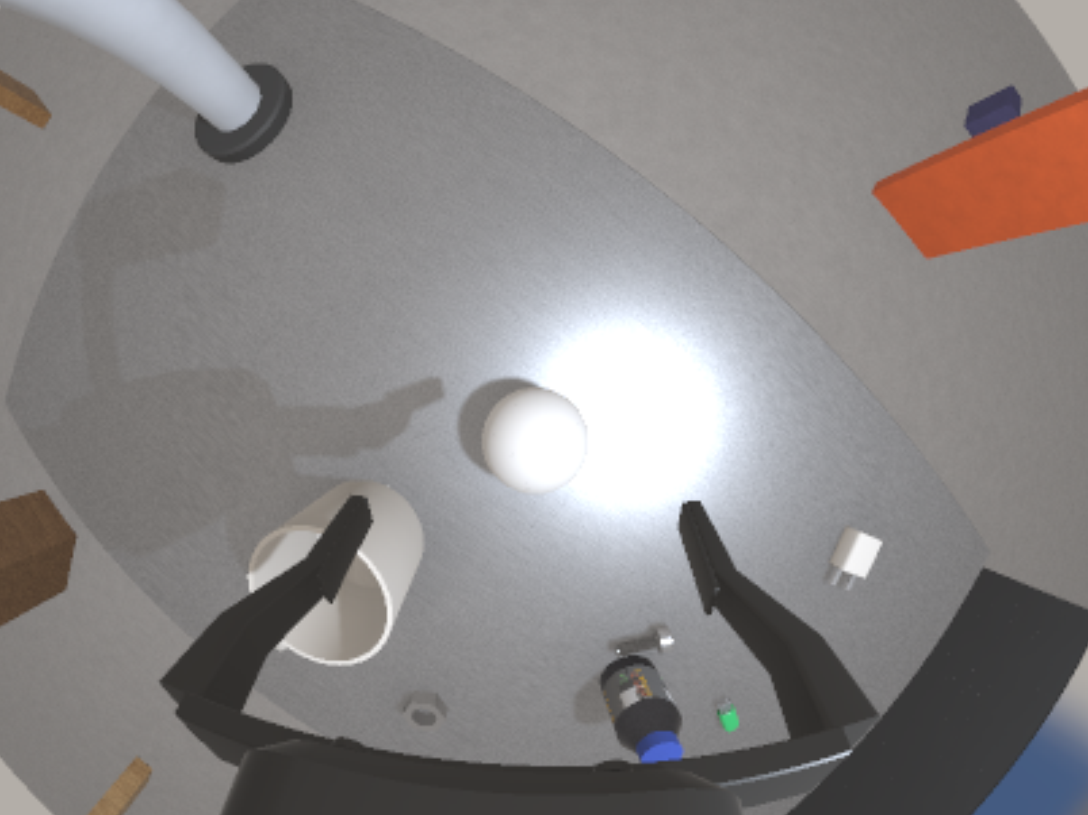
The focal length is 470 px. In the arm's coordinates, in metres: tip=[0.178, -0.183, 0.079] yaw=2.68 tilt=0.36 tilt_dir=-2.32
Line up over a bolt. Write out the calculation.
Bolt: pixel (648, 643)
Going straight down, the gripper lands at: (513, 442)
Error right in the image ≈ 0.102 m
Error up in the image ≈ -0.171 m
Image right, in the arm's axes = (cos(yaw), sin(yaw)) = (cos(2.68), sin(2.68)) = (-0.895, 0.445)
Image up, in the arm's axes = (-sin(yaw), cos(yaw)) = (-0.445, -0.895)
Move = error right · image right + error up · image up = 0.102 · (-0.895, 0.445) + (-0.171) · (-0.445, -0.895) = (-0.015, 0.198) m
Target = tip + move = (0.178, -0.183) + (-0.015, 0.198) = (0.163, 0.015) m
Distance to move = √((-0.015)² + 0.198²) = 0.199 m
Lined up before the move (within 0.02 m)? 0.199 ≥ 0.02, so no
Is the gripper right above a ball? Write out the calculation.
Ball: pixel (534, 439)
Going straight down, the gripper lands at: (513, 442)
Error right in the image ≈ 0.012 m
Error up in the image ≈ 0.001 m
Image right, in the arm's axes = (cos(yaw), sin(yaw)) = (cos(2.68), sin(2.68)) = (-0.895, 0.445)
Image up, in the arm's axes = (-sin(yaw), cos(yaw)) = (-0.445, -0.895)
Move = error right · image right + error up · image up = 0.012 · (-0.895, 0.445) + 0.001 · (-0.445, -0.895) = (-0.011, 0.004) m
Target = tip + move = (0.178, -0.183) + (-0.011, 0.004) = (0.167, -0.179) m
Distance to move = √((-0.011)² + 0.004²) = 0.012 m
Lined up (within 0.02 m)? 0.012 < 0.02, so yes
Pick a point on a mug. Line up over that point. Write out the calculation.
Mug: pixel (361, 594)
Going straight down, the gripper lands at: (513, 442)
Error right in the image ≈ -0.113 m
Error up in the image ≈ -0.122 m
Image right, in the arm's axes = (cos(yaw), sin(yaw)) = (cos(2.68), sin(2.68)) = (-0.895, 0.445)
Image up, in the arm's axes = (-sin(yaw), cos(yaw)) = (-0.445, -0.895)
Move = error right · image right + error up · image up = -0.113 · (-0.895, 0.445) + (-0.122) · (-0.445, -0.895) = (0.155, 0.059) m
Target = tip + move = (0.178, -0.183) + (0.155, 0.059) = (0.333, -0.124) m
Distance to move = √(0.155² + 0.059²) = 0.166 m
Lined up before the move (within 0.02 m)? 0.166 ≥ 0.02, so no
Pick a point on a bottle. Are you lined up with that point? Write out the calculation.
Bottle: pixel (642, 710)
Going straight down, the gripper lands at: (513, 442)
Error right in the image ≈ 0.085 m
Error up in the image ≈ -0.194 m
Image right, in the arm's axes = (cos(yaw), sin(yaw)) = (cos(2.68), sin(2.68)) = (-0.895, 0.445)
Image up, in the arm's axes = (-sin(yaw), cos(yaw)) = (-0.445, -0.895)
Move = error right · image right + error up · image up = 0.085 · (-0.895, 0.445) + (-0.194) · (-0.445, -0.895) = (0.010, 0.211) m
Target = tip + move = (0.178, -0.183) + (0.010, 0.211) = (0.188, 0.028) m
Distance to move = √(0.010² + 0.211²) = 0.211 m
Lined up (within 0.02 m)? 0.211 ≥ 0.02, so no
